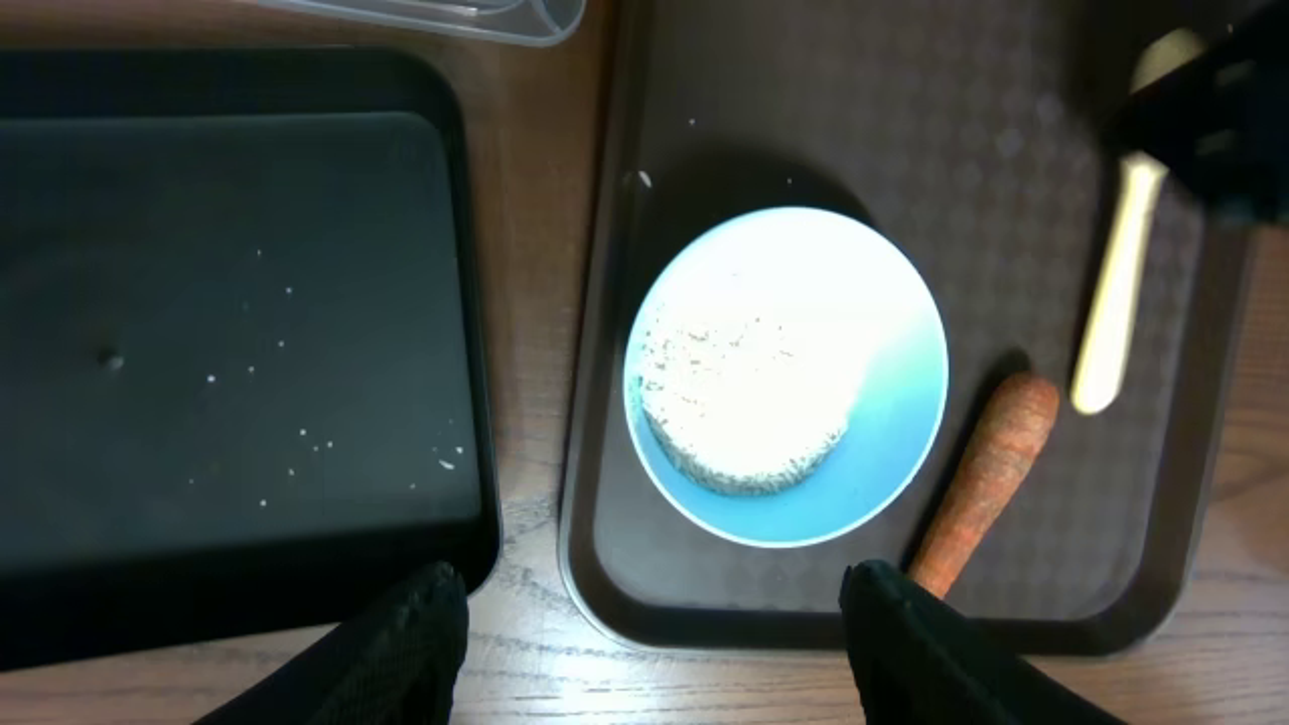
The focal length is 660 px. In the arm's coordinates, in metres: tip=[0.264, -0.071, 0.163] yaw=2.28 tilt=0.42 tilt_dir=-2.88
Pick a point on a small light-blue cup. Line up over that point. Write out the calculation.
Small light-blue cup: at (798, 516)
Going straight down, the gripper lands at: (564, 414)
Offset right in the picture ≈ 0.091 m
Offset up in the picture ≈ -0.038 m
Picture right, in the arm's axes = (cos(yaw), sin(yaw)) = (cos(2.28), sin(2.28)) = (-0.651, 0.759)
Picture up, in the arm's axes = (-sin(yaw), cos(yaw)) = (-0.759, -0.651)
Move = offset right × picture right + offset up × picture up = 0.091 × (-0.651, 0.759) + (-0.038) × (-0.759, -0.651) = (-0.030, 0.094) m
New position = tip + move = (0.264, -0.071) + (-0.030, 0.094) = (0.234, 0.023) m
Length of the move = √((-0.030)² + 0.094²) = 0.099 m
Lined up before moving (within 0.02 m)? 0.099 ≥ 0.02, so no
